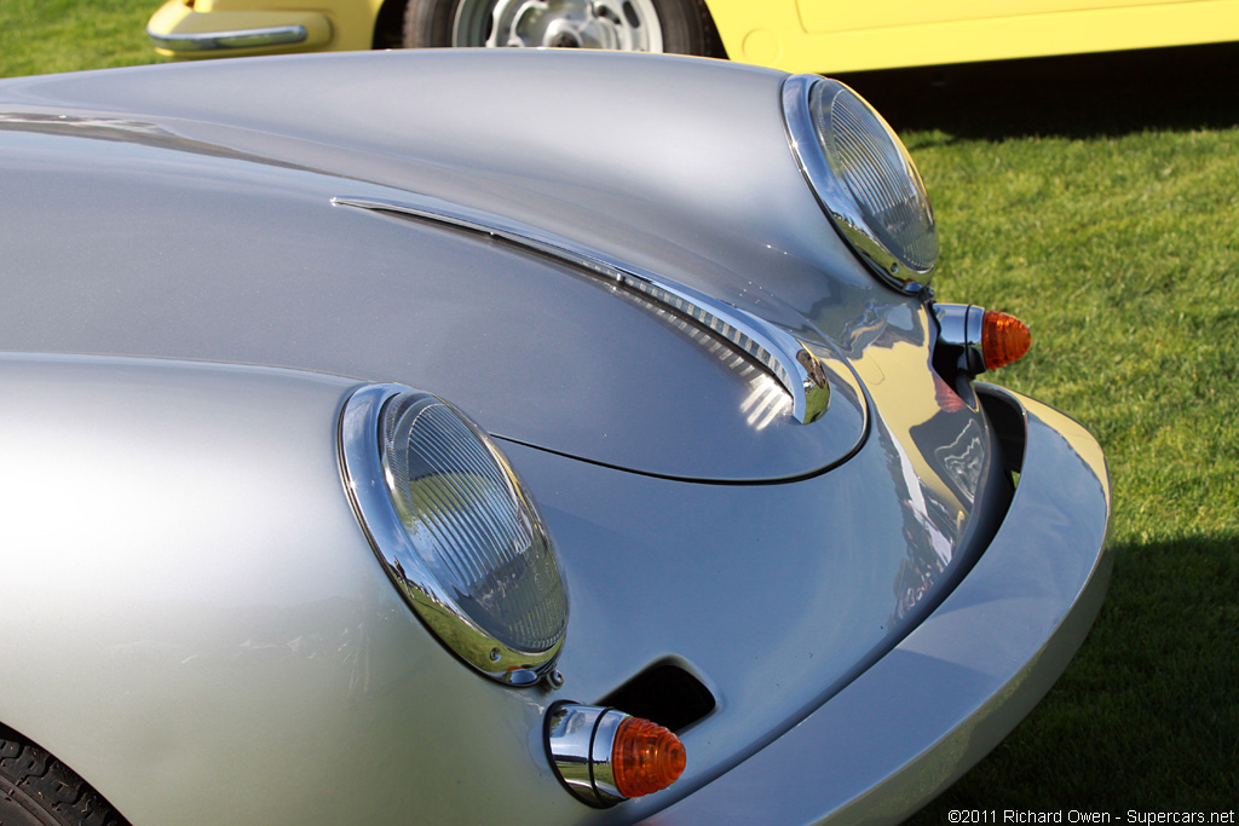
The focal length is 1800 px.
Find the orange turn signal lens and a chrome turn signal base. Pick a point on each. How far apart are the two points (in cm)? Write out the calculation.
Orange turn signal lens: at (644, 758), depth ≈ 113.9 cm
Chrome turn signal base: at (610, 754), depth ≈ 113.8 cm
Offset in the image plane ≈ 2.2 cm
Depth offset = 113.9 − 113.8 = 0.1 cm
Total distance = √(offset in the image plane² + depth offset²) = √(2.2² + 0.1²) = 2.2 cm
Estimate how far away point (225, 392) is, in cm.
112.4
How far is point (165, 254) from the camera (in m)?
1.468
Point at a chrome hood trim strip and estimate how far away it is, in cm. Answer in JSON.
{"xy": [651, 287], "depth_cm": 154.6}
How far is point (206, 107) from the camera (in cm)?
190.3
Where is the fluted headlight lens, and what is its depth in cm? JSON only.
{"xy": [456, 531], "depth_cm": 112.1}
